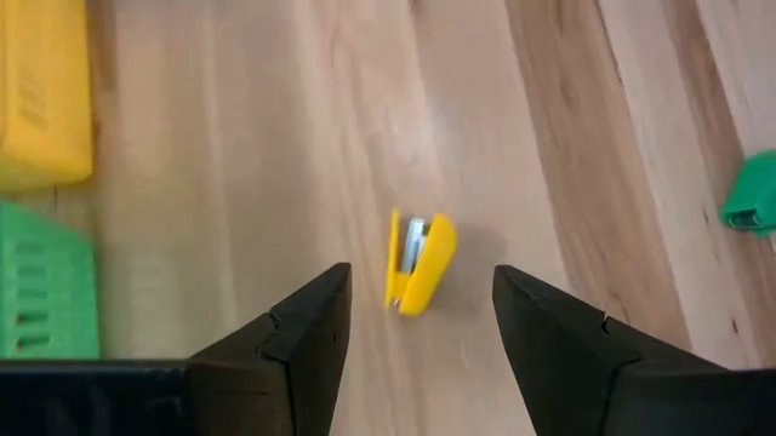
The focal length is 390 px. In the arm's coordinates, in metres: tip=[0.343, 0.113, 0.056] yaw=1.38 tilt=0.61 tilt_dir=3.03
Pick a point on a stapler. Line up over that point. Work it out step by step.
Stapler: pixel (417, 262)
Spot straight below the gripper: (424, 297)
Error right in the picture ≈ -0.003 m
Error up in the picture ≈ 0.014 m
Picture right, in the arm's axes = (cos(yaw), sin(yaw)) = (cos(1.38), sin(1.38)) = (0.190, 0.982)
Picture up, in the arm's axes = (-sin(yaw), cos(yaw)) = (-0.982, 0.190)
Move = error right × picture right + error up × picture up = -0.003 × (0.190, 0.982) + 0.014 × (-0.982, 0.190) = (-0.014, 0.000) m
Target = tip + move = (0.343, 0.113) + (-0.014, 0.000) = (0.329, 0.113) m
Length of the move = √((-0.014)² + 0.000²) = 0.014 m
Already lined up (within 0.02 m)? 0.014 < 0.02, so yes
